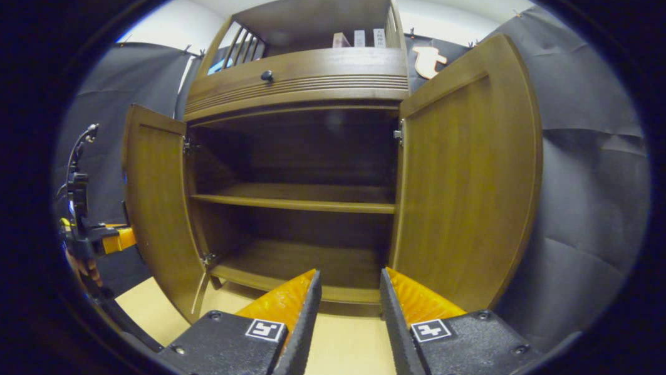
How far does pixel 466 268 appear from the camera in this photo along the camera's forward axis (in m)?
0.11

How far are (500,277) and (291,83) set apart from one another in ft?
1.17

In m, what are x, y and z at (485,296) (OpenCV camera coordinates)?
(0.094, 0.078, 0.081)

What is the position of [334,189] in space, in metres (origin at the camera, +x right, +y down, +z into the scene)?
(0.003, 0.004, 0.461)

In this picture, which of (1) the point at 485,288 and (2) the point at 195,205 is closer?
(1) the point at 485,288

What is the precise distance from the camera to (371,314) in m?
0.39

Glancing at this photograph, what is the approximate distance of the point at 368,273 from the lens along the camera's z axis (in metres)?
0.46

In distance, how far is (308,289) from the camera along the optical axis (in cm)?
11.5

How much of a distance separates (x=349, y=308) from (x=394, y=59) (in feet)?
1.99

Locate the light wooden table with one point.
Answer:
(336,352)

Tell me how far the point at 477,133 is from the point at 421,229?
0.14 metres

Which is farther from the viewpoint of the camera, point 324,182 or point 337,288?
point 324,182

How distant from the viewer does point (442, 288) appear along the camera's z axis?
139 mm

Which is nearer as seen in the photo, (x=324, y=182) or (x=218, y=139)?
(x=218, y=139)

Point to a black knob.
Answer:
(267, 76)

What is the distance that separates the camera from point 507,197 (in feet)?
0.26

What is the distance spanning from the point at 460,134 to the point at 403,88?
0.18 metres

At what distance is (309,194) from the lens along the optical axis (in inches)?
15.56

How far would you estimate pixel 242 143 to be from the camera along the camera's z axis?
0.52 meters

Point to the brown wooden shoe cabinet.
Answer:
(299, 79)
